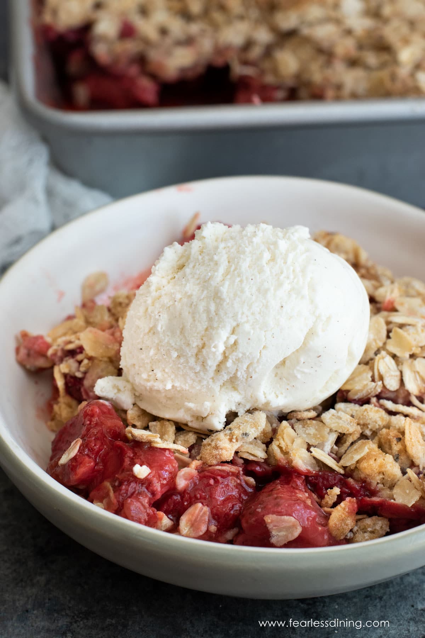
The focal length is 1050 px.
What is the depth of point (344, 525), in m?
0.25
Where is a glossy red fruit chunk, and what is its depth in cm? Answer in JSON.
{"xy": [285, 505], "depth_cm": 24.1}
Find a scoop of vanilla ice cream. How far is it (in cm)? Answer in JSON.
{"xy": [243, 326], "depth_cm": 25.7}
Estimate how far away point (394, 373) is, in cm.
27.5
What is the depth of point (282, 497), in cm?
24.4
